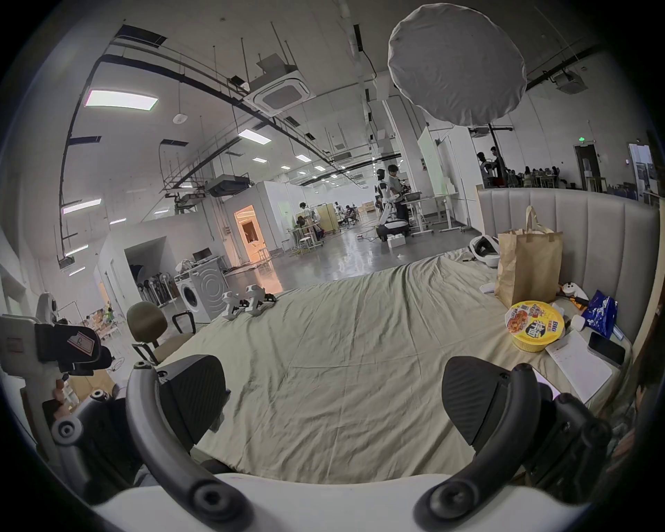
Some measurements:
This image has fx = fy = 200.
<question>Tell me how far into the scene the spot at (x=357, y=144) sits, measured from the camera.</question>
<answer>Maybe 272.0 in.</answer>
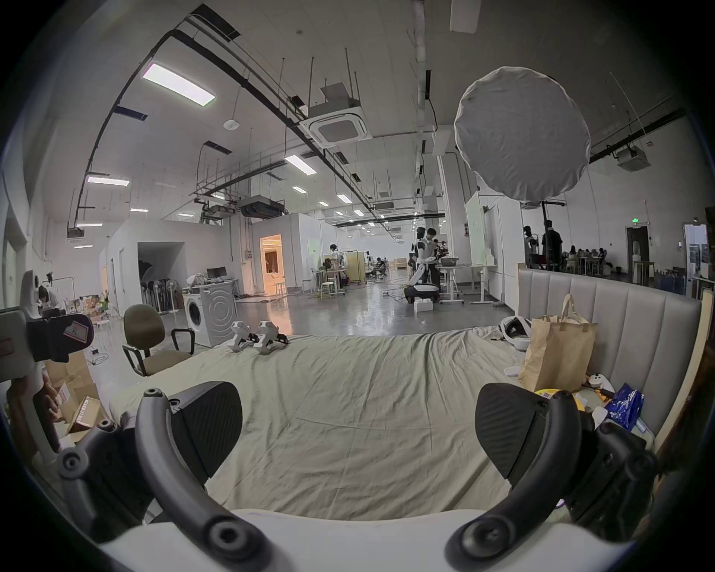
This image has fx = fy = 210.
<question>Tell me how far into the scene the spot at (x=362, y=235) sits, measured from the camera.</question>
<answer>Maybe 305.7 in.</answer>
